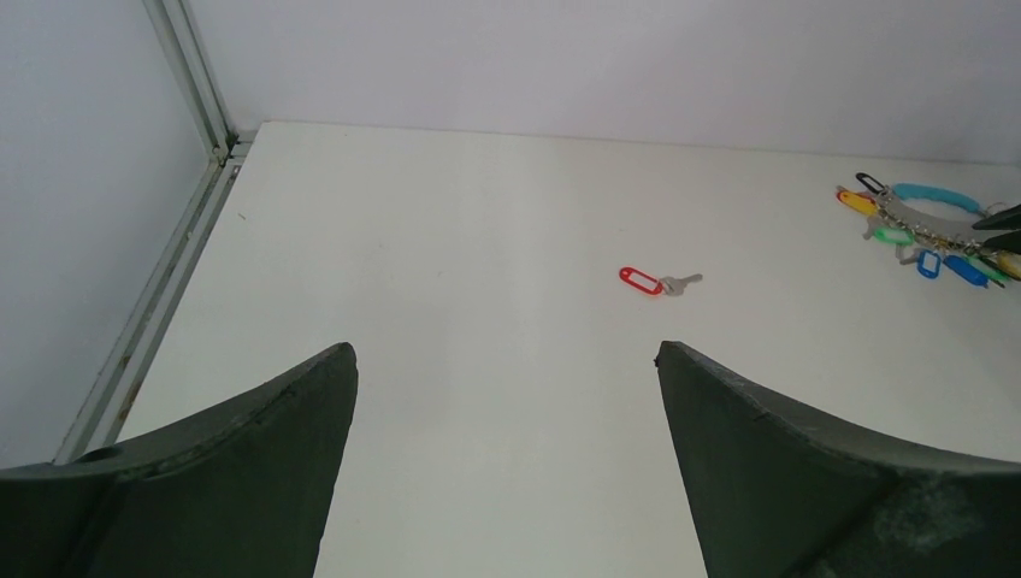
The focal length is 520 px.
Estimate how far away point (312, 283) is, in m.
0.505
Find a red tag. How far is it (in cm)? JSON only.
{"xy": [643, 282], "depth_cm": 54.9}
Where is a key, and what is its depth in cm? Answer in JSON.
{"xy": [674, 285], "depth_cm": 55.2}
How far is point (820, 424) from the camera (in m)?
0.087
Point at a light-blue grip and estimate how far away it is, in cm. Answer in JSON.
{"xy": [909, 192], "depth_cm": 70.3}
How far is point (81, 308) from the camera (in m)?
0.444
